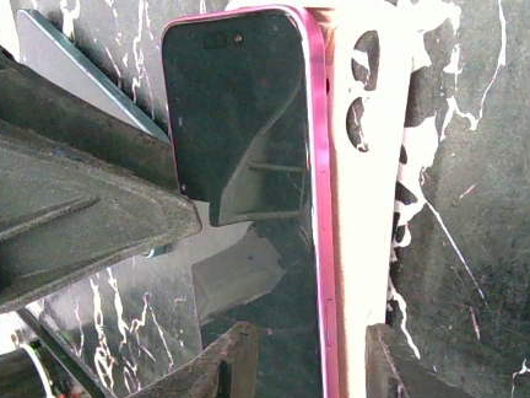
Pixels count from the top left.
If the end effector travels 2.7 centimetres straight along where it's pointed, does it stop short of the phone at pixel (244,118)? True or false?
true
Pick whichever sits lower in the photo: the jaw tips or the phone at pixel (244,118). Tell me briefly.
In the photo, the jaw tips appear lower than the phone at pixel (244,118).
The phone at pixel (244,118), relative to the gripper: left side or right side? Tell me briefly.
Measured against the claw, the phone at pixel (244,118) lies left.
